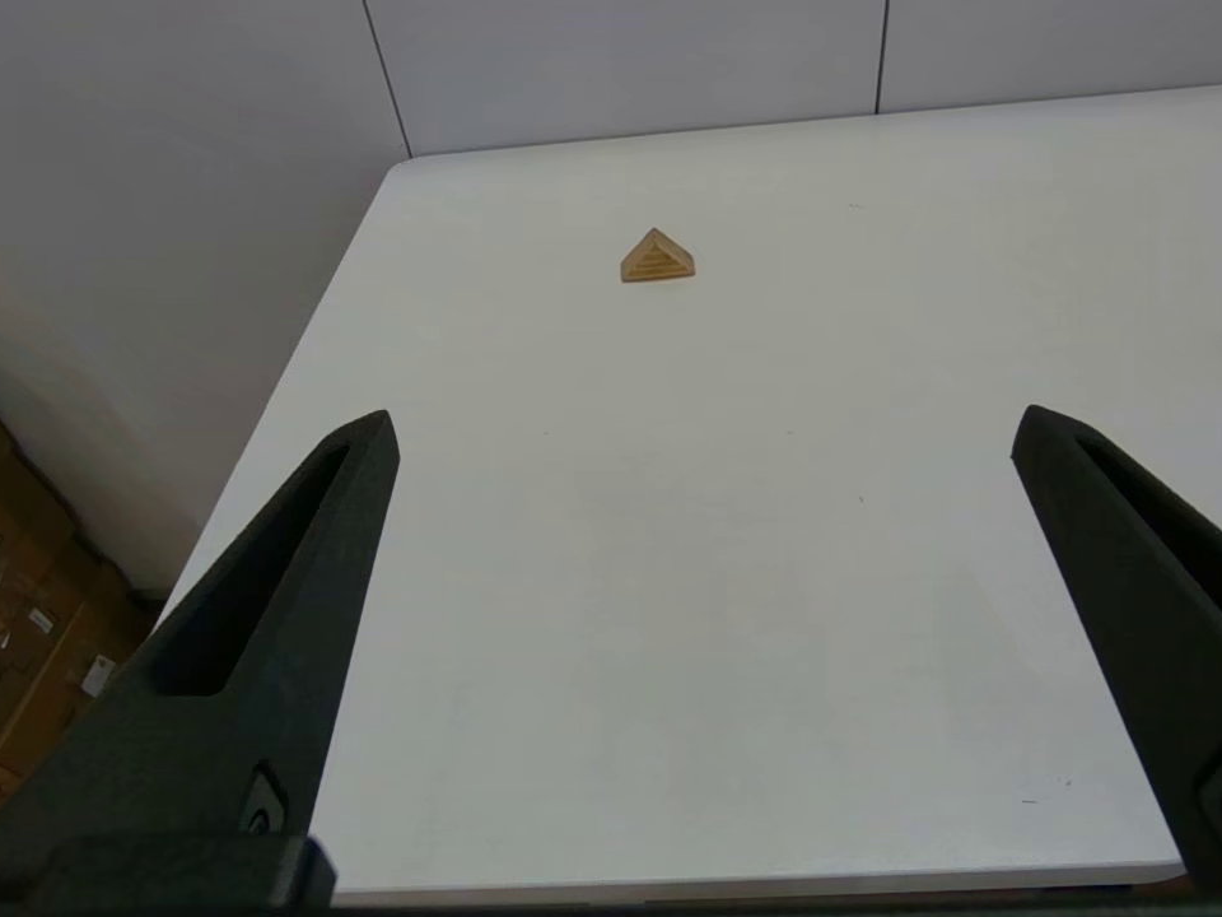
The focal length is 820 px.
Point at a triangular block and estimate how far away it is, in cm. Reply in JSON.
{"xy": [658, 259], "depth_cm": 52.5}
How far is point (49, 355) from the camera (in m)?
0.932
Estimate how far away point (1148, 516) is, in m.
0.096
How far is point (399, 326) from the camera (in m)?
0.518
